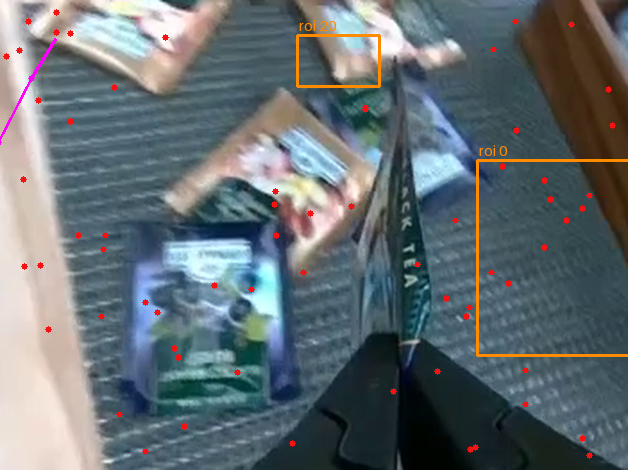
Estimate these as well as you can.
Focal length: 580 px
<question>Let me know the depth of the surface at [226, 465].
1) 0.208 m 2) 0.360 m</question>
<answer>1</answer>
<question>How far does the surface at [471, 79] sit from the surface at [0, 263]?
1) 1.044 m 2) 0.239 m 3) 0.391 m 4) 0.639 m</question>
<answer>2</answer>
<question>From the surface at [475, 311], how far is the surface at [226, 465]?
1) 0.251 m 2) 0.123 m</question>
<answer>2</answer>
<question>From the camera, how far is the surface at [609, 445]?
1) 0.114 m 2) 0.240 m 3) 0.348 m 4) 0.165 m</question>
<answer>2</answer>
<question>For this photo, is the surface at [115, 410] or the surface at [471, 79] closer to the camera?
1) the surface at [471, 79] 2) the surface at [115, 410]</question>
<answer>2</answer>
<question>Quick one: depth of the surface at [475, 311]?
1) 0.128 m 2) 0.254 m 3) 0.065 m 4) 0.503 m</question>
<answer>2</answer>
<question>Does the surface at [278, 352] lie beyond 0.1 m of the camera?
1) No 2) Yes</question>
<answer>2</answer>
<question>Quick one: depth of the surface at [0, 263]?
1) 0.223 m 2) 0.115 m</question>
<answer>1</answer>
